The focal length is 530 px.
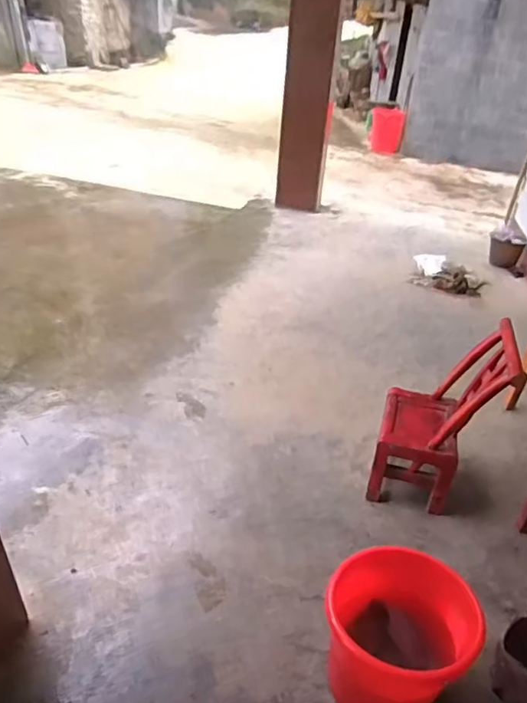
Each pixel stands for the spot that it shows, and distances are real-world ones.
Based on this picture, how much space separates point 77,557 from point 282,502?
1.911ft

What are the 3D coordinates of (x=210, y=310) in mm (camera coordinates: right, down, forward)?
(-243, -164, 2699)

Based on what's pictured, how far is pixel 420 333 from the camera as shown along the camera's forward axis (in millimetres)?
2505

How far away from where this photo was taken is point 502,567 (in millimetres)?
1388

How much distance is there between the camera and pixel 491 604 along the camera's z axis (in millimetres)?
1203

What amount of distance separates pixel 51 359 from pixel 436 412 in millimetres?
1629

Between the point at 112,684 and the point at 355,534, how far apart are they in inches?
29.15

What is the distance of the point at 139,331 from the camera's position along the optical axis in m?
2.49

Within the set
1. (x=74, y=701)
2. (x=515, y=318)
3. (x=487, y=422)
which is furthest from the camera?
(x=515, y=318)

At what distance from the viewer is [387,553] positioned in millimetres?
1003

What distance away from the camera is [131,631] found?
112.8 centimetres

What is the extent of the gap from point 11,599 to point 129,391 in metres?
1.04

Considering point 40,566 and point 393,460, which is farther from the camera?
point 393,460

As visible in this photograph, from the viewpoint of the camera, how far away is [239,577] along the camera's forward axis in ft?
4.19

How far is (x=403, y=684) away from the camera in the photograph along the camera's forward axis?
0.79 m

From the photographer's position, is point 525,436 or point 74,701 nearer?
point 74,701

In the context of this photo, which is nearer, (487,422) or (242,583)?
(242,583)

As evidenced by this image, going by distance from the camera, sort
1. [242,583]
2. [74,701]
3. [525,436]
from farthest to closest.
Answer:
[525,436]
[242,583]
[74,701]

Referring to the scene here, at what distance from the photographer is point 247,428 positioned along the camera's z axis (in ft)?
6.30

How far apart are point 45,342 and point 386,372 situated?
1541 mm

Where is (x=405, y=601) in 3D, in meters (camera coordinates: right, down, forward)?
(0.296, 0.521, 0.992)

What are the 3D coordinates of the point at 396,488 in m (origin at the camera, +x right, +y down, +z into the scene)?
(0.417, 0.431, 1.559)

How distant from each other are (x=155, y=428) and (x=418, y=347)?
1.25 m
